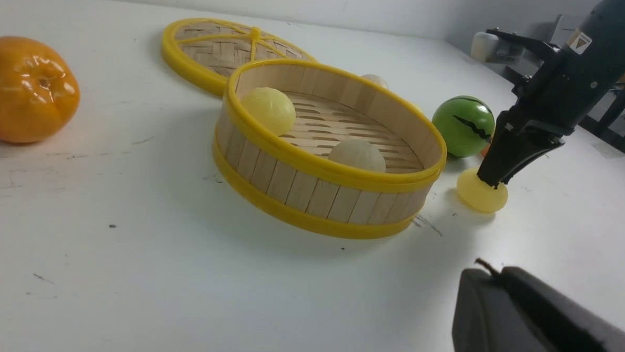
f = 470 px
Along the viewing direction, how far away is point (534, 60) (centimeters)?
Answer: Close to 46.7 cm.
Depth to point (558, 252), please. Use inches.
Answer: About 19.7 in from the camera.
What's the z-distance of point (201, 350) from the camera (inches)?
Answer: I'd estimate 10.9 in.
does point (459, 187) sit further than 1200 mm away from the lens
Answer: no
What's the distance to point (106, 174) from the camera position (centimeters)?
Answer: That's 37.8 cm.
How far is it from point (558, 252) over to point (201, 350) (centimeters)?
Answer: ~39.4 cm
